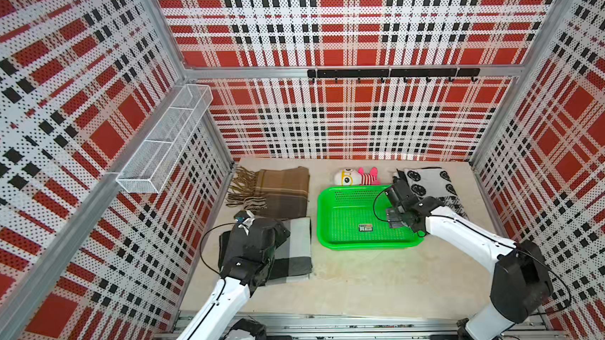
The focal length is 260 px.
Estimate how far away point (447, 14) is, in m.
0.798
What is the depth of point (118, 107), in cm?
65.9
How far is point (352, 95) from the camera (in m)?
1.015
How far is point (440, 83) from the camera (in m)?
0.982
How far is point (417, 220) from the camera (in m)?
0.625
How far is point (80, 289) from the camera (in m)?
0.562
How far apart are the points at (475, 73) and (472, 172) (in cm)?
48.3
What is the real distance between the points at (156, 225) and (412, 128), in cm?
102.6
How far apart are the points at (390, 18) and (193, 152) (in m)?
0.843
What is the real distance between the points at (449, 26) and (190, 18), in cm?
80.6
